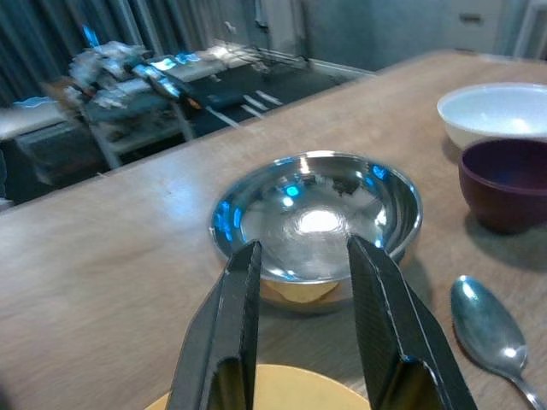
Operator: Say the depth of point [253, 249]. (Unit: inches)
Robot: approx. 3.9 in
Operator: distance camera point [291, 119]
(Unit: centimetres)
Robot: approx. 61.7 cm
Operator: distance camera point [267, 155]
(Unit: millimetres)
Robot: approx. 513 mm
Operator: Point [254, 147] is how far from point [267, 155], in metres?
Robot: approx. 0.036 m
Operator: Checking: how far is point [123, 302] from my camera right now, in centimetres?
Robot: approx. 32.0 cm
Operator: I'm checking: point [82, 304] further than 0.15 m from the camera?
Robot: yep
